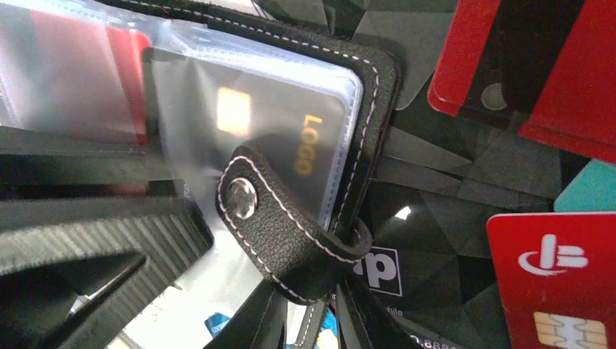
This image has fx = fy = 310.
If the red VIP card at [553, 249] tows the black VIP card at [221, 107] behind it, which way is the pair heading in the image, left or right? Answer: right
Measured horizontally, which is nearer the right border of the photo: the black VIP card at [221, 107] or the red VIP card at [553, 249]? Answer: the red VIP card
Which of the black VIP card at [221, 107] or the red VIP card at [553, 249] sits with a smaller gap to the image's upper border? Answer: the black VIP card
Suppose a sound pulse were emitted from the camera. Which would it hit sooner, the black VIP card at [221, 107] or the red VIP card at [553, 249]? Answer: the red VIP card
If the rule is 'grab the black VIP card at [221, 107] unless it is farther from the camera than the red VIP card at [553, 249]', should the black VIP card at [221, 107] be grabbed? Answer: no
